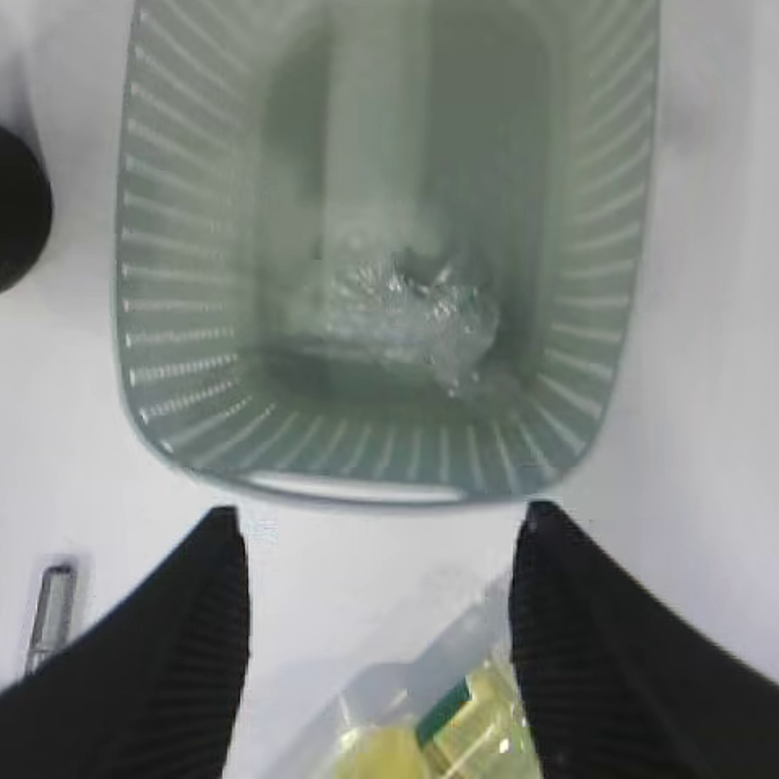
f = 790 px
The depth of the crumpled plastic sheet at pixel (406, 307) is 11 in.
With respect to the fingers, the crumpled plastic sheet at pixel (406, 307) is located on the right.
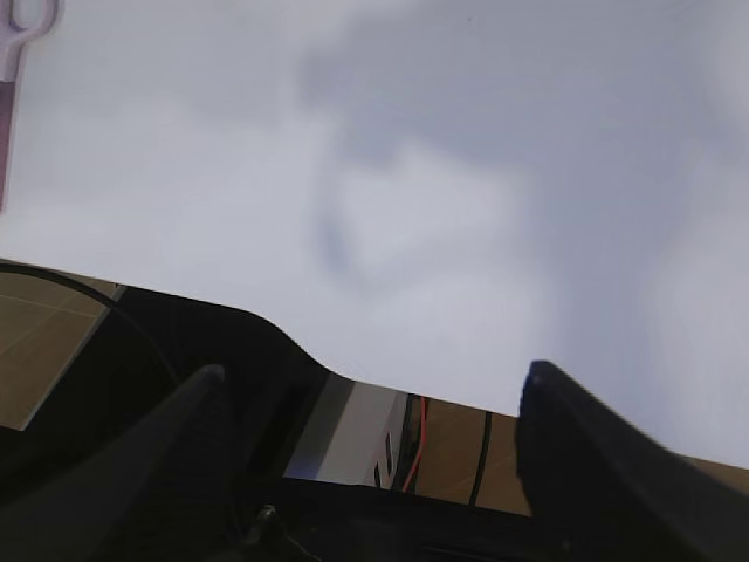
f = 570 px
The depth of the pink scissors at pixel (18, 48) is 10 in.
With respect to the fingers, the pink scissors at pixel (18, 48) is located on the left.
